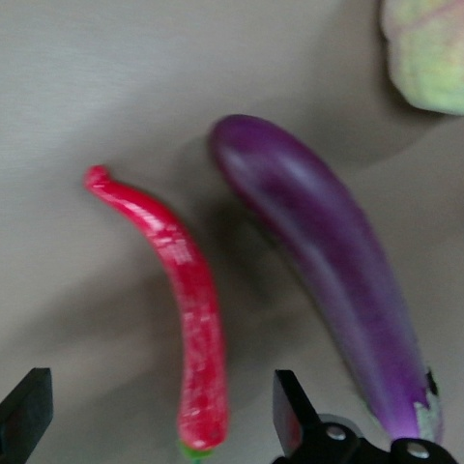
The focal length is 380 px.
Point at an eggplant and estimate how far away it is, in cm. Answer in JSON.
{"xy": [288, 188], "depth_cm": 15.9}
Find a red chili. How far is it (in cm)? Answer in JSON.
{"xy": [202, 415], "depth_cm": 19.0}
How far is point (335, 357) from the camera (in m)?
0.23
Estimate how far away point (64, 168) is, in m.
0.18
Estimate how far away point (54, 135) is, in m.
0.17
